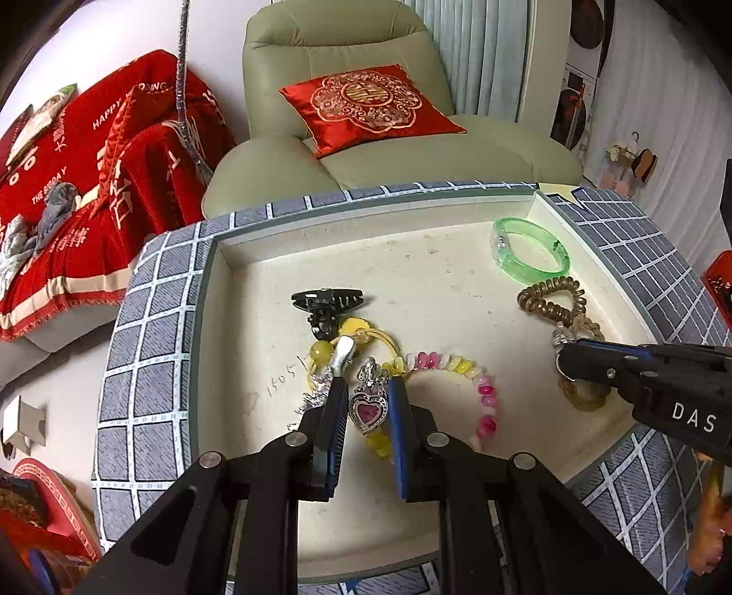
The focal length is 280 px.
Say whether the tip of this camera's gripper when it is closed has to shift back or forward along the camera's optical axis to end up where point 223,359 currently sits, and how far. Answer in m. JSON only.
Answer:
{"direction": "forward", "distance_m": 0.019}

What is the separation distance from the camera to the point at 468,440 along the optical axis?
0.125 meters

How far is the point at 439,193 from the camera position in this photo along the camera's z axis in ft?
0.690

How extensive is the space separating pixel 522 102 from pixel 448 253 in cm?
109.6

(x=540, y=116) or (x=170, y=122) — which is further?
(x=540, y=116)

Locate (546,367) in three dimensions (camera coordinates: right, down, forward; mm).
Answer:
(108, 33, 146)

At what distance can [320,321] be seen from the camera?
0.157 metres

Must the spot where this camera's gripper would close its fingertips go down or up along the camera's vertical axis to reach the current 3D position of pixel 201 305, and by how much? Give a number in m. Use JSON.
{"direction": "up", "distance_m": 0.039}

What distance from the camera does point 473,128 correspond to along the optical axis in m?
0.672

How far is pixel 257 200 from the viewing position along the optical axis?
1.324ft

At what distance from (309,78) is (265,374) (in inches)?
37.93

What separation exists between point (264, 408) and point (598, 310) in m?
0.251

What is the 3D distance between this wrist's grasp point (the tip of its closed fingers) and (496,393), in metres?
0.071

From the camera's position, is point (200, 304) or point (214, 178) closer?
point (200, 304)

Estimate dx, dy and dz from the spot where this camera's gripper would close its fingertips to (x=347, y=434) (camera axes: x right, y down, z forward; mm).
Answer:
(-10, 24, -2)

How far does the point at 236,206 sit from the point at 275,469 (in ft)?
1.442

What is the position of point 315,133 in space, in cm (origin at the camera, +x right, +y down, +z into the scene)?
(-13.8, -46.6, 61.7)

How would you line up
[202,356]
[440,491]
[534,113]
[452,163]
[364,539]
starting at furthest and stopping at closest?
[534,113] > [452,163] > [202,356] > [364,539] > [440,491]

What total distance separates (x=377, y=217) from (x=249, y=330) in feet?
0.405

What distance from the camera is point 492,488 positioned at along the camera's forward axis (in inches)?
2.43

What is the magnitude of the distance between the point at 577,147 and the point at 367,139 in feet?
6.316

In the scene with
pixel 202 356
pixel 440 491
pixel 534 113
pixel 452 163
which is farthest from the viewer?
pixel 534 113

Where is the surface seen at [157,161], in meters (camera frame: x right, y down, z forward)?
(-0.470, -0.337, 0.427)

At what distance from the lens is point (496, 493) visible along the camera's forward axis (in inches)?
2.43

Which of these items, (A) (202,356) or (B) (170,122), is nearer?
(A) (202,356)

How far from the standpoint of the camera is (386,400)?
12.5 centimetres

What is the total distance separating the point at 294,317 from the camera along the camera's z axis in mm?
173
